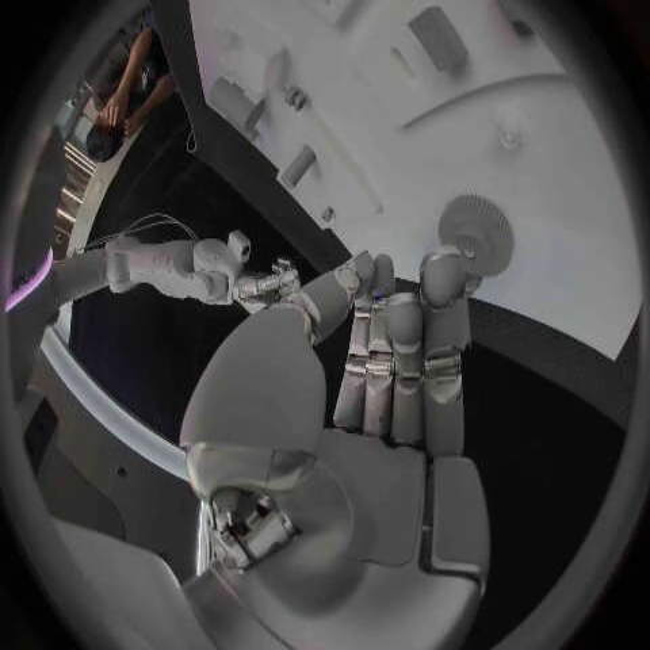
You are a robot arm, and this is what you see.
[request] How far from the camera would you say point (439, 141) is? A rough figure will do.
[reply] Around 3 inches.
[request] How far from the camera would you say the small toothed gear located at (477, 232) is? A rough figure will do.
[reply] Around 4 inches.
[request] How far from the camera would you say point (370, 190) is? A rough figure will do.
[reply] Around 7 inches.
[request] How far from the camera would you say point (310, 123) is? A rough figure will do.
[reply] Around 5 inches.
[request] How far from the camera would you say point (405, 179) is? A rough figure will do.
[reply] Around 5 inches.
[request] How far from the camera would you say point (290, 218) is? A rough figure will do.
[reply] Around 17 inches.
